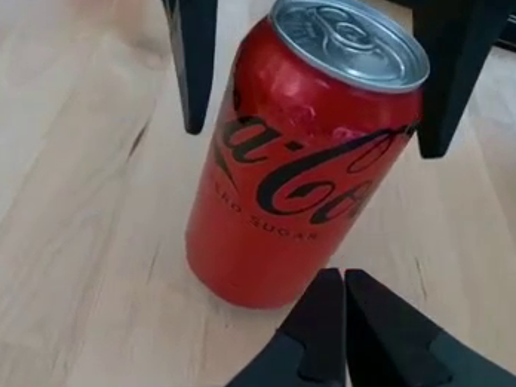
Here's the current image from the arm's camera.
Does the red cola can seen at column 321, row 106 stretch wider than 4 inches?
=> Nope
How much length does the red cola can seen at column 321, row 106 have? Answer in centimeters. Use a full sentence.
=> The true length of the red cola can seen at column 321, row 106, not its pixel size, is 11.7 centimeters.
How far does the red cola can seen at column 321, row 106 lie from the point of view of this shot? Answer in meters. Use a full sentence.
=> The distance between the lens and the red cola can seen at column 321, row 106 is 0.130 meters.
